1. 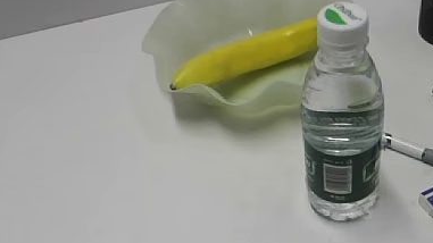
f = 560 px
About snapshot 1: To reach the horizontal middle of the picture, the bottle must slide left.
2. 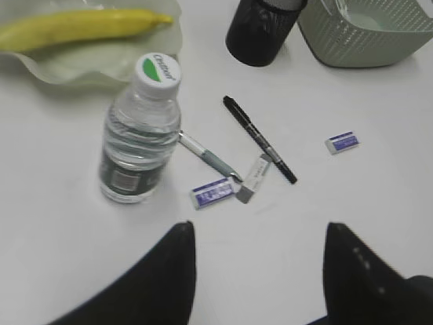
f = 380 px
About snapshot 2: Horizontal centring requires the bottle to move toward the right.
